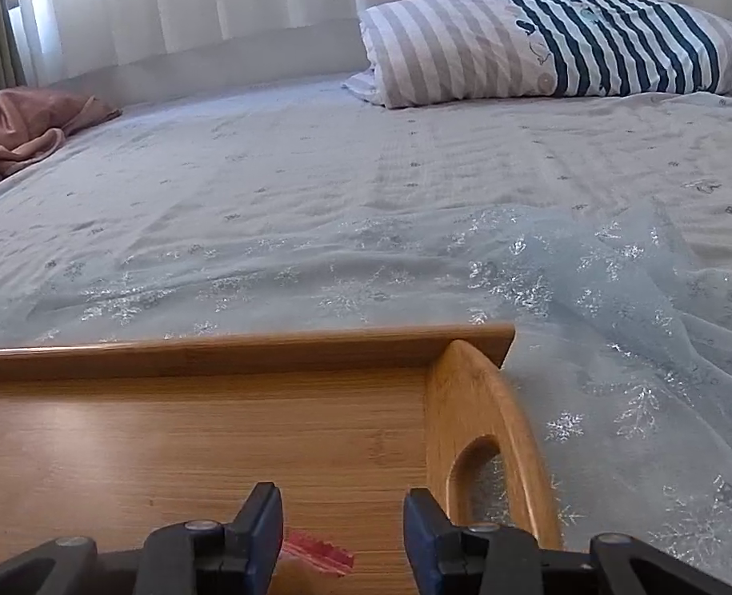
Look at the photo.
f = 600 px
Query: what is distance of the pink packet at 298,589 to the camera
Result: 6.0 inches
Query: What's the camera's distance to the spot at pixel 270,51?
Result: 57.4 inches
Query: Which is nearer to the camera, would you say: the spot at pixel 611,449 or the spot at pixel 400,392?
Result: the spot at pixel 611,449
